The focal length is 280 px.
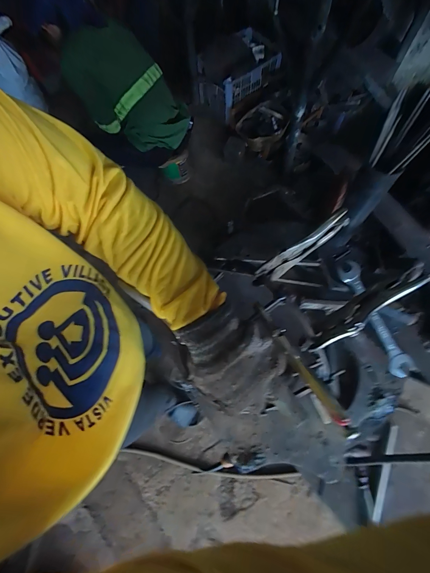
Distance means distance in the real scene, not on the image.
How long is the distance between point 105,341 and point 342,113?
1.78m

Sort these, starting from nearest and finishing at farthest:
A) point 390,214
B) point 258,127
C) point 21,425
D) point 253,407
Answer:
point 21,425 < point 253,407 < point 390,214 < point 258,127

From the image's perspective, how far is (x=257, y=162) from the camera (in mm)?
1594

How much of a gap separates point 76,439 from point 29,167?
0.25 m

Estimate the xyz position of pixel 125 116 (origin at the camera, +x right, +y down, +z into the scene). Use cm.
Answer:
(-38.1, -72.2, 119.3)

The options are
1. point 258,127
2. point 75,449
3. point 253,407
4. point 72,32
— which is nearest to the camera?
point 75,449

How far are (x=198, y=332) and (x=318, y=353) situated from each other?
0.19 meters

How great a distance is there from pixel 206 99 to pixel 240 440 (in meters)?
1.91

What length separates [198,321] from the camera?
30.2 cm

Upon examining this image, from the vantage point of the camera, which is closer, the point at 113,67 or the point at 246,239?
the point at 246,239

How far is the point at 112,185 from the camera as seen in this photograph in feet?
0.97

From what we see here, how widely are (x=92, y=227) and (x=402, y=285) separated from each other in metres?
0.41

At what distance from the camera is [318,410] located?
1.442ft

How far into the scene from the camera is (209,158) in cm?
157.4

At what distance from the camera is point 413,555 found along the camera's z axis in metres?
0.16

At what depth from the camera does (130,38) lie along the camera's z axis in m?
1.15

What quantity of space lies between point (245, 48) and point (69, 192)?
1871mm

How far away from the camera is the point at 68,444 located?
25.5 centimetres

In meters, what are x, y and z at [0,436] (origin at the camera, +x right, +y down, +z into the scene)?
(-0.143, 0.100, 0.186)

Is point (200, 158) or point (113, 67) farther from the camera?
point (200, 158)

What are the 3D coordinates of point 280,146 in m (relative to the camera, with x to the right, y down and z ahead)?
(0.353, -0.758, 1.517)

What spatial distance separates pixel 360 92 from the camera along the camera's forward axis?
1544mm

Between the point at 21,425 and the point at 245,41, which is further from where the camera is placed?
the point at 245,41
